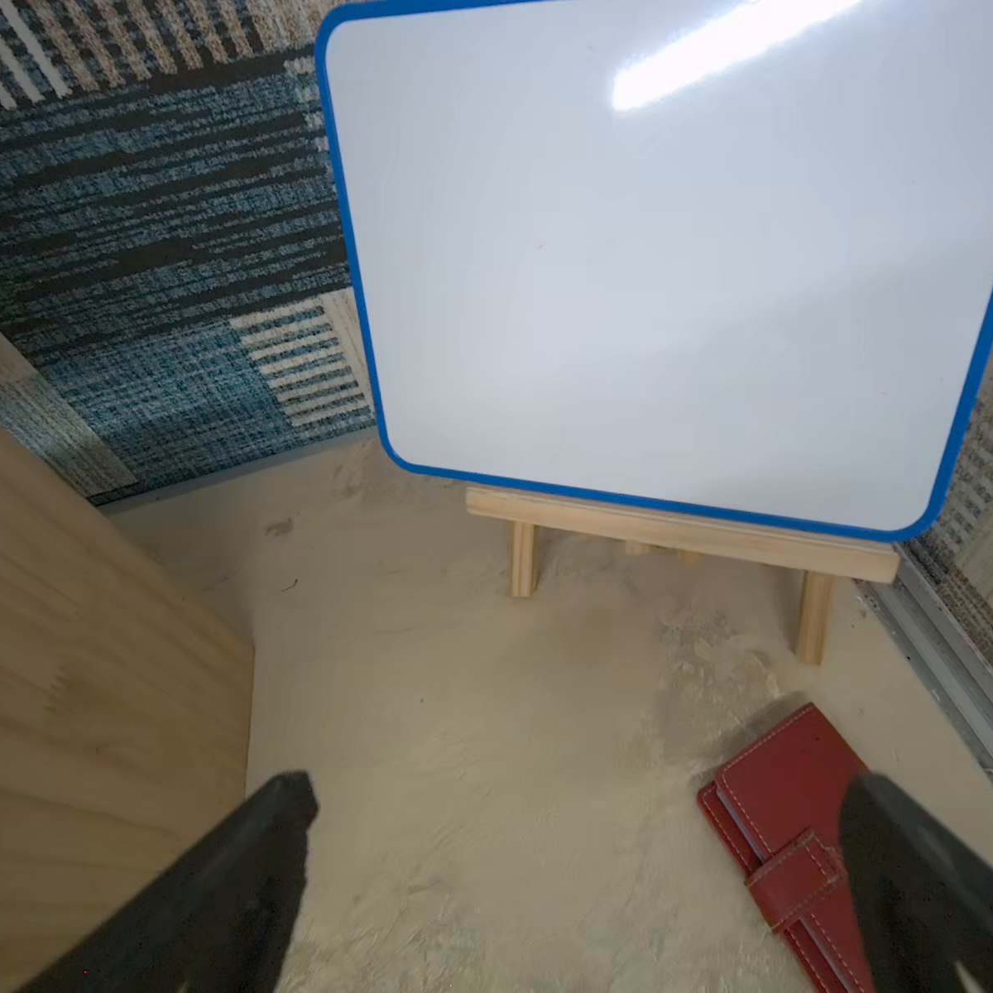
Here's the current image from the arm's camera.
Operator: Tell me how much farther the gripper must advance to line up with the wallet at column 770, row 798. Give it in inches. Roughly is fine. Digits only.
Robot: 5
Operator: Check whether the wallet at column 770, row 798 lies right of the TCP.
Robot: yes
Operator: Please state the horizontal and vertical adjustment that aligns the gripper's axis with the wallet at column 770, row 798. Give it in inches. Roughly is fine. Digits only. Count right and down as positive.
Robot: (4, 6)
